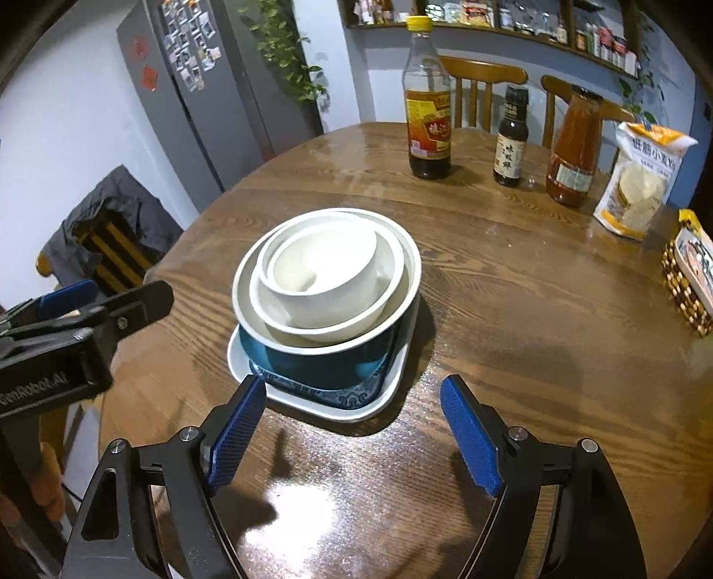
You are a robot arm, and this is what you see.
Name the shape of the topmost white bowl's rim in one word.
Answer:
Round
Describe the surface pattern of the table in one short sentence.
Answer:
The table has a brown wood grain pattern.
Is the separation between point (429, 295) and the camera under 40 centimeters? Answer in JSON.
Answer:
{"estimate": true}
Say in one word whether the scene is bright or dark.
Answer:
Bright
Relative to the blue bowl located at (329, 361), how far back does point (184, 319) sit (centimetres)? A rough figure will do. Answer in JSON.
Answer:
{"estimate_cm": 9}
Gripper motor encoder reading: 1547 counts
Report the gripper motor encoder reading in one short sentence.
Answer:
The gripper motor encoder reads 1547 counts.
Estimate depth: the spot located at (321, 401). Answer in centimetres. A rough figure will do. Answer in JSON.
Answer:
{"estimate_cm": 19}
